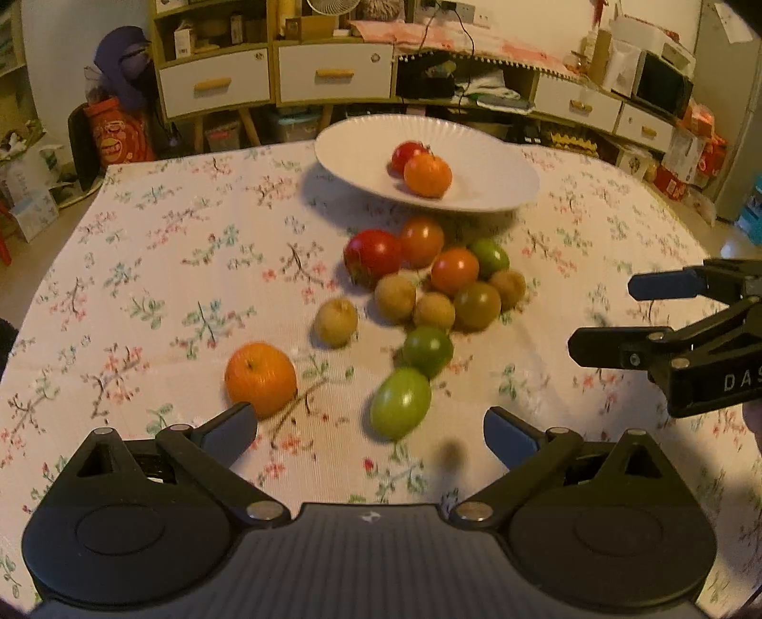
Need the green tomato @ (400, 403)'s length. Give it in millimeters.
Roughly 37 millimeters.

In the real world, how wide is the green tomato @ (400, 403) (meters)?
Roughly 0.026 meters.

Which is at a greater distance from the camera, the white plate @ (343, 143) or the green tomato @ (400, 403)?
The white plate.

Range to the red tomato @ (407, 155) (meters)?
Roughly 0.304 meters.

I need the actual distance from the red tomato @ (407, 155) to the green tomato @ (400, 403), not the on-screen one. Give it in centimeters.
Roughly 24.3 centimeters.

